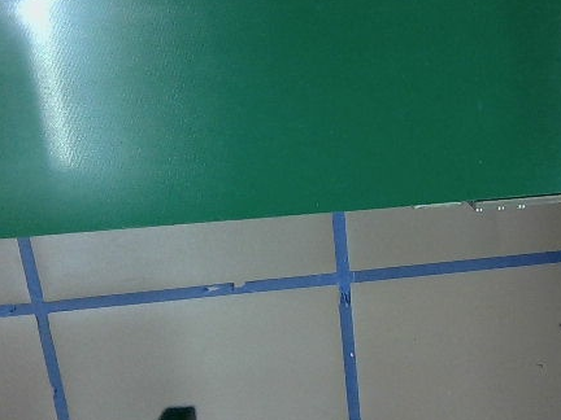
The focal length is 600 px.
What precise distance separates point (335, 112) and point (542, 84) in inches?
5.15

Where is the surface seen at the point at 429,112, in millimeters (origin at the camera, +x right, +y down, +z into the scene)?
(94, -62, 375)

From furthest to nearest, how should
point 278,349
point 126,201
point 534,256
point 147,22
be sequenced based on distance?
point 278,349, point 534,256, point 126,201, point 147,22

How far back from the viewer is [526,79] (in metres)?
0.365

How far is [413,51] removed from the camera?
0.366m

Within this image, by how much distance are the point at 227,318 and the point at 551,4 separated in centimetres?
33.1

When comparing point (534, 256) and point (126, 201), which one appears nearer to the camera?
point (126, 201)

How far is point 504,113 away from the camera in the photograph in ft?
1.218

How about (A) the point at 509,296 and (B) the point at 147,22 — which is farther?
(A) the point at 509,296

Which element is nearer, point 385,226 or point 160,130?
point 160,130

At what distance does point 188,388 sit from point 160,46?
0.288m

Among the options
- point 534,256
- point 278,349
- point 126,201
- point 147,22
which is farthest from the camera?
point 278,349

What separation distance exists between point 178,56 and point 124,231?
0.164 m

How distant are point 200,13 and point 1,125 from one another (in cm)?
14.5

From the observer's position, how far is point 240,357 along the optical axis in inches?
19.97

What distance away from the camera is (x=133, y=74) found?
0.382 metres

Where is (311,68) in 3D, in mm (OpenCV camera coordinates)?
(19, -88, 373)

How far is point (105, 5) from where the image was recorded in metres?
0.373

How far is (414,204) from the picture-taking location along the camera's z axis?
0.389m

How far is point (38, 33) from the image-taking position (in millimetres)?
380

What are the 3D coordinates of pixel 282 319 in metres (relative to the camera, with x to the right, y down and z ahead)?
(0.002, 0.089, 0.496)

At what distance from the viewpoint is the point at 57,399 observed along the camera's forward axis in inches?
20.79

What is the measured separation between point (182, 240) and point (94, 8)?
18.6 centimetres
